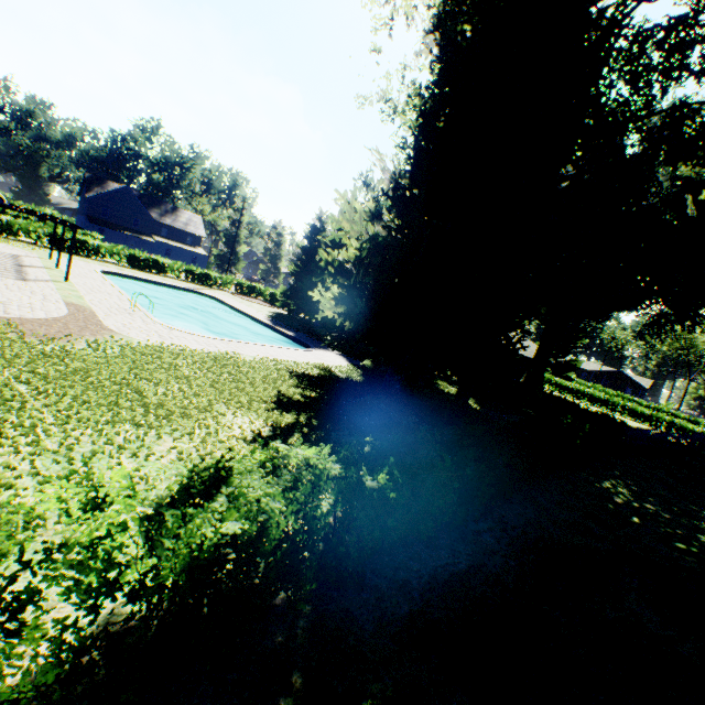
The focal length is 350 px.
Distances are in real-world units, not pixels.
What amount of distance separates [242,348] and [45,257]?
2202 cm

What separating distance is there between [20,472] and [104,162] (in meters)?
91.1

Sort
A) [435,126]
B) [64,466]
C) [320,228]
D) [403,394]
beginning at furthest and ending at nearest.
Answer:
[320,228]
[403,394]
[435,126]
[64,466]

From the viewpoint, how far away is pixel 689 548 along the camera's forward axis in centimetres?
951

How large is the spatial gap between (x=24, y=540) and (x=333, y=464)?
12.5ft

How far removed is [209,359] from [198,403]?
4618 millimetres

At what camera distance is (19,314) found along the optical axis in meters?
12.3

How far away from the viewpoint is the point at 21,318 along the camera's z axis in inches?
472

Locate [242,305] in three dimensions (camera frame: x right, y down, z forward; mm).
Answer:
(-11019, -4707, 35438)

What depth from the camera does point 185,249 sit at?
70.1 meters

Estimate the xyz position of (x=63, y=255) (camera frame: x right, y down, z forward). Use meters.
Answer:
(-25.71, -8.67, 31.34)

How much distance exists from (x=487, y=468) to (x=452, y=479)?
5.76 feet

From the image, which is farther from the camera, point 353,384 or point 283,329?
point 283,329

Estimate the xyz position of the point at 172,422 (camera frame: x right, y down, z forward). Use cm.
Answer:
(-420, 163, 821)

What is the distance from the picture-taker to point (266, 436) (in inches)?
353

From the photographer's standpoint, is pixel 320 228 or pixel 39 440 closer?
pixel 39 440

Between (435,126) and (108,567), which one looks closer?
(108,567)

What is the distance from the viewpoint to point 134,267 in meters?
38.2

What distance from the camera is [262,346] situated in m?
19.5

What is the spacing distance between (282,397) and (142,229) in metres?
72.7

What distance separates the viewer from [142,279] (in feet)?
106

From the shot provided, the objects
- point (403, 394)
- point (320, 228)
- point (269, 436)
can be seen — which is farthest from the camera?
point (320, 228)

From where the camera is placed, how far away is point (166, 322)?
3075cm
